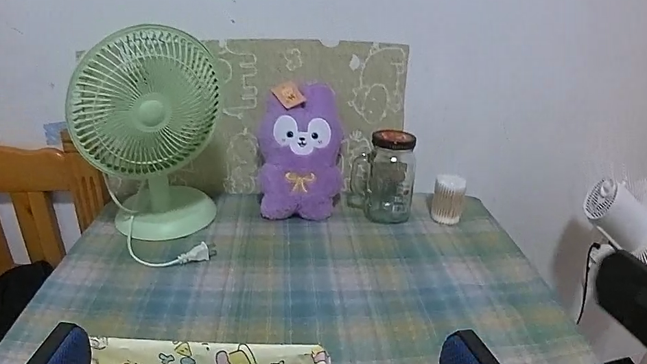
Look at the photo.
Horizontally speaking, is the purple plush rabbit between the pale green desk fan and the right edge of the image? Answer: yes
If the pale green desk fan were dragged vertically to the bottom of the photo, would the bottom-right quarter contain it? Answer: no
